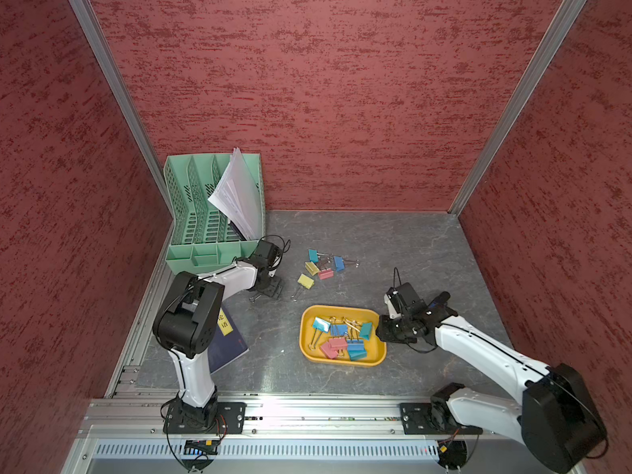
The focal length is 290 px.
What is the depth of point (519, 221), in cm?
90.7
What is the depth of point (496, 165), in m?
1.013
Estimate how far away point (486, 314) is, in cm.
95.1
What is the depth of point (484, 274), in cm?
106.3
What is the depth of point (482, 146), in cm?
103.0
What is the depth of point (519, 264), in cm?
90.5
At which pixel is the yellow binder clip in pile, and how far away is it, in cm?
(310, 267), 103.4 cm
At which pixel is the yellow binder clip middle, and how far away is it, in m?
(304, 281), 1.005 m
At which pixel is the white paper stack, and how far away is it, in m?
(238, 195), 0.961 m
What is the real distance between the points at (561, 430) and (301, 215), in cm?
96.9
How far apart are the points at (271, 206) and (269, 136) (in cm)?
33.6
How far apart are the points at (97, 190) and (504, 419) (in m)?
1.054
